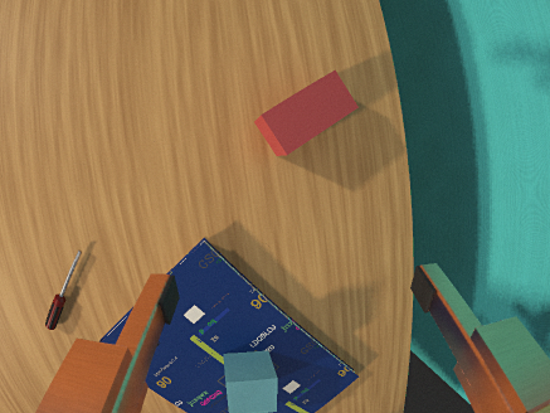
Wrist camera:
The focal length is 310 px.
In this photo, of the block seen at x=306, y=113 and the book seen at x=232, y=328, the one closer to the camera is the block.
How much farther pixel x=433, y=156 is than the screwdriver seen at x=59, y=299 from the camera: 16.5 in.
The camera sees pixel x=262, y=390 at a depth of 9.0 in.
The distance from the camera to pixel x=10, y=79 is 7.9 in.
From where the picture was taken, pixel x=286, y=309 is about 11.2 in away.
